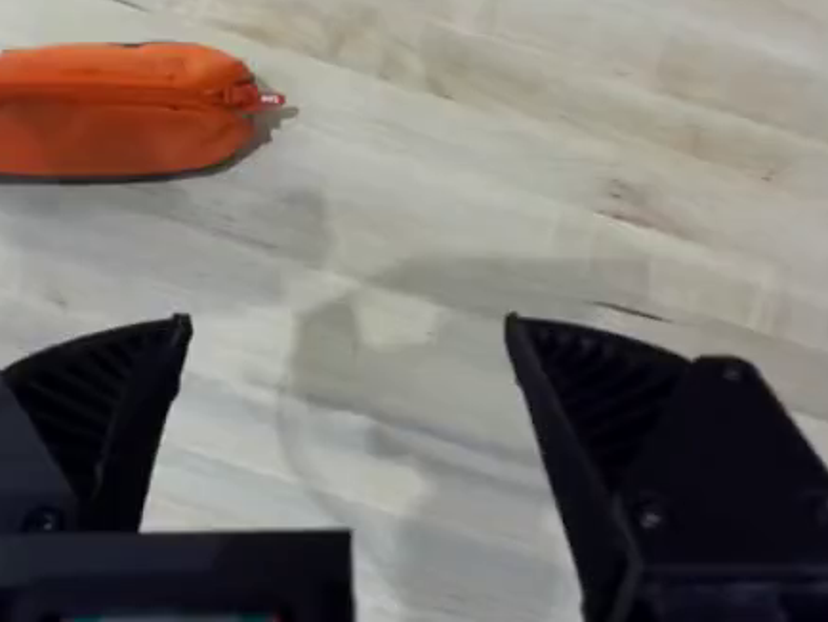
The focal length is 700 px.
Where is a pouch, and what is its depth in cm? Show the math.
Pixel: (58, 111)
Edges: (67, 44), (67, 180)
Apparent size = 180 - 44 = 136 px
True size ≈ 8.4 cm
Depth = focal length × true size / apparent size = 700 × 8.4 / 136 = 43.2 cm
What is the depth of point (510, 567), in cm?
47.2
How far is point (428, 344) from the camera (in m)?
0.47
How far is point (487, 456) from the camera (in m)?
0.47
